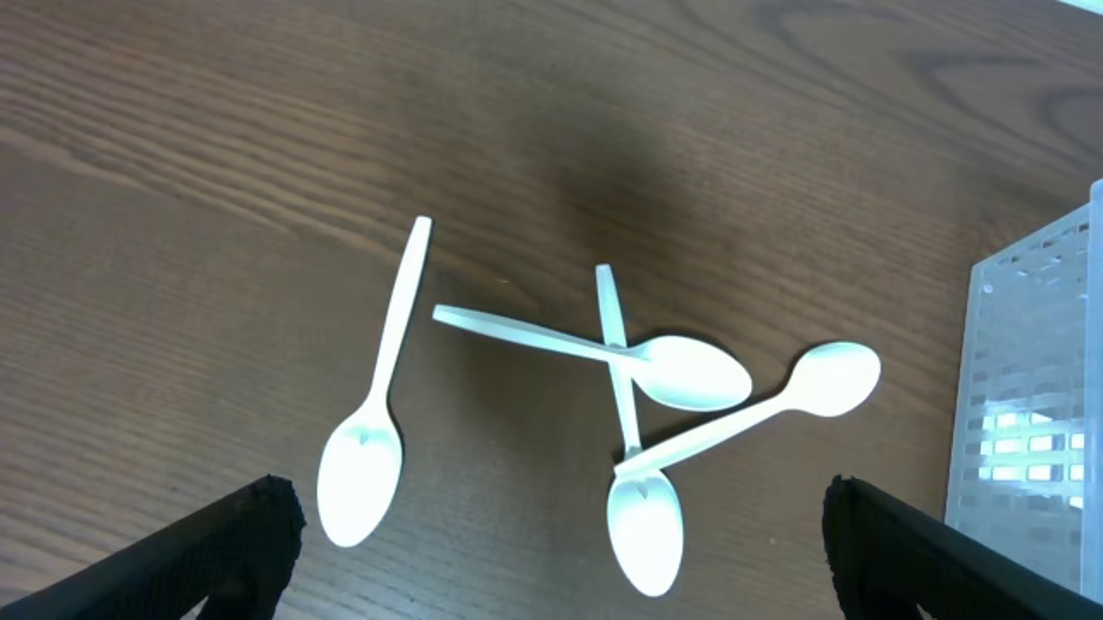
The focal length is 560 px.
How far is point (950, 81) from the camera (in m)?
0.38
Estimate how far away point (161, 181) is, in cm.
30.1
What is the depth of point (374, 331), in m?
0.29
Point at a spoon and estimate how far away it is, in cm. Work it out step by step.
Pixel: (362, 455)
Edges: (342, 546), (417, 219)
Size in the image = √((417 - 342)² + (546 - 219)²) = 335 px
True size ≈ 17.0 cm
Depth = focal length · true size / size in the image = 560 · 17.0 / 335 = 28.4 cm
